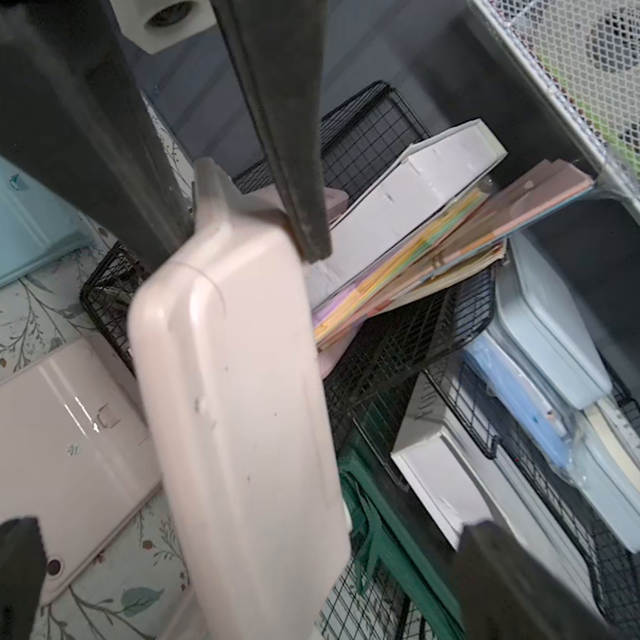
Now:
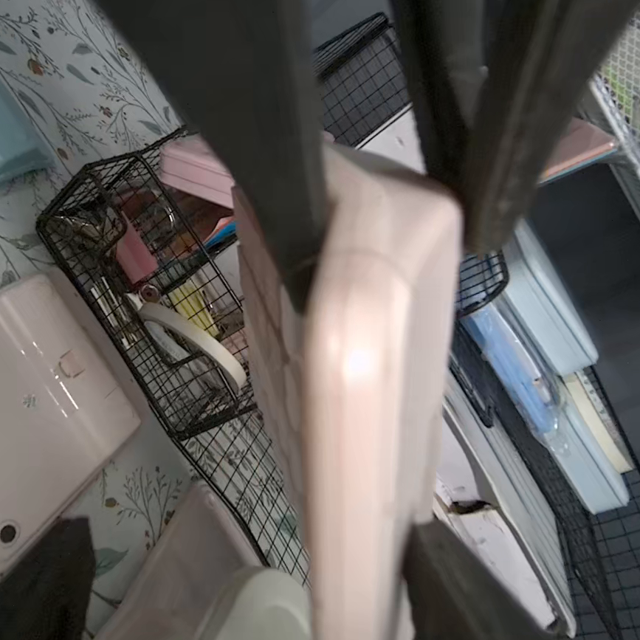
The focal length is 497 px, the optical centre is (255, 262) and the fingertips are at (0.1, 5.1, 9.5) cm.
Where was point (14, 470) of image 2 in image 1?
[59, 511]
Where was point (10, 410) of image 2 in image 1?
[56, 458]
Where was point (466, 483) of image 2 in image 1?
[483, 507]
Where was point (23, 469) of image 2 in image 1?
[67, 510]
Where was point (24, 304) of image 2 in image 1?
[68, 364]
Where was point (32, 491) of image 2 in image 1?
[75, 530]
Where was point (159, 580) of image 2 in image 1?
[189, 619]
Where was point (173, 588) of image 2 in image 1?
[197, 626]
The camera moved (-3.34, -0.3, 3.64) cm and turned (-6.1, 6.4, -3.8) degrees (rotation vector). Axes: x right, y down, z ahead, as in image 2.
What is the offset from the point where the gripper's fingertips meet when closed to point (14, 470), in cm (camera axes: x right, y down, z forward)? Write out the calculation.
Same point in image 1: (59, 511)
Lens distortion: small
With the camera's turn undone = (59, 511) rotated by (6.1, -6.4, 3.8) degrees = (-12, 444)
Disparity in x = -12 - 14 = -26 px
Pixels from centre = -12 - 255 = -267 px
Depth = (focal length * move right - pixels from centre * move ahead) / disparity = (497 * (-3.34) - (-267) * 3.64) / (-26) = (-1659.98 - (-971.88)) / (-26) = -688.1 / (-26) = 26.5 cm
Right of the camera: about -12.8 cm
Down from the camera: about 10.4 cm
Offset = (right, down, depth) - fingertips = (-12.8, 10.4, 26.5) - (0.1, 5.1, 9.5) = (-12.9, 5.3, 17.0) cm
Between the fingers? no
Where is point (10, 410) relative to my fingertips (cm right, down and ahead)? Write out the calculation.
Same point in image 1: (56, 458)
Lens distortion: small
With the camera's turn undone = (56, 458) rotated by (6.1, -6.4, 3.8) degrees = (-15, 392)
Disparity in x = -15 - 10 = -25 px
Pixels from centre = -15 - 255 = -270 px
Depth = (focal length * move right - pixels from centre * move ahead) / disparity = (497 * (-3.34) - (-270) * 3.64) / (-25) = (-1659.98 - (-982.8)) / (-25) = -677.18 / (-25) = 27.1 cm
Right of the camera: about -13.3 cm
Down from the camera: about 7.6 cm
Offset = (right, down, depth) - fingertips = (-13.3, 7.6, 27.1) - (0.1, 5.1, 9.5) = (-13.4, 2.5, 17.6) cm
Between the fingers? no
